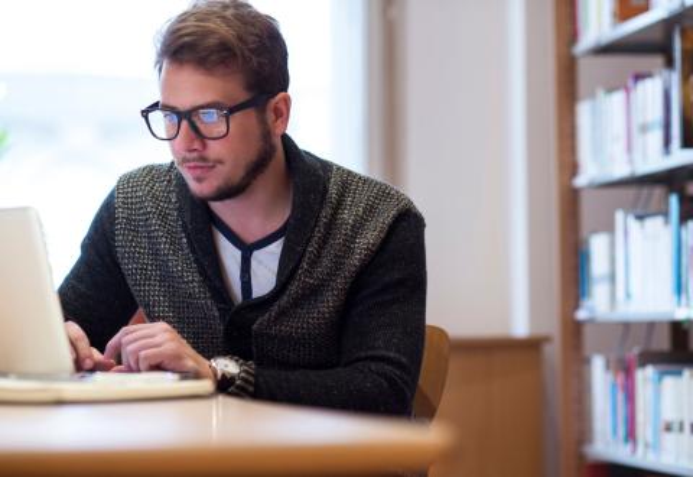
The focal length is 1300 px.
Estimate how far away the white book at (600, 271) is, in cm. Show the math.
Opposite edges: (599, 232), (601, 311)
True size ≈ 21.7 cm
Apparent size = √((601 - 599)² + (311 - 232)²) = 79 px
Distance = focal length · true size / apparent size = 1300 · 21.7 / 79 = 357.1 cm
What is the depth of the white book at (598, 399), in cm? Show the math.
Opposite edges: (599, 353), (598, 445)
True size ≈ 25.4 cm
Apparent size = √((599 - 598)² + (445 - 353)²) = 92 px
Distance = focal length · true size / apparent size = 1300 · 25.4 / 92 = 358.9 cm
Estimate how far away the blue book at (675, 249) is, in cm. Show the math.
Opposite edges: (675, 191), (675, 307)
True size ≈ 28.5 cm
Apparent size = 307 - 191 = 116 px
Distance = focal length · true size / apparent size = 1300 · 28.5 / 116 = 319.4 cm
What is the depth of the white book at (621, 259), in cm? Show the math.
Opposite edges: (619, 208), (621, 309)
True size ≈ 27.0 cm
Apparent size = √((621 - 619)² + (309 - 208)²) = 101 px
Distance = focal length · true size / apparent size = 1300 · 27.0 / 101 = 347.5 cm
